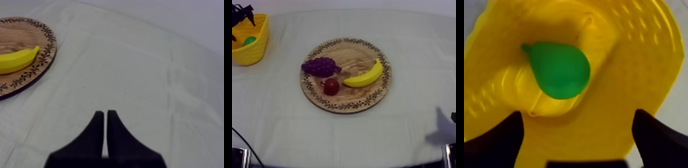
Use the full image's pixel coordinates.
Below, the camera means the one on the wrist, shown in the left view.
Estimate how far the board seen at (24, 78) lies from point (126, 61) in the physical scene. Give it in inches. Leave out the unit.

9.6

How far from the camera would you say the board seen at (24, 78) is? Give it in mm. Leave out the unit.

317

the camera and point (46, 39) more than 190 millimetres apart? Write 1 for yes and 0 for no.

1

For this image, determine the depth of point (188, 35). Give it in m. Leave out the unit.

0.594

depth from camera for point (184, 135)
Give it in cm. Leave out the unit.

31.3

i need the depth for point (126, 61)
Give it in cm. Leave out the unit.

42.8

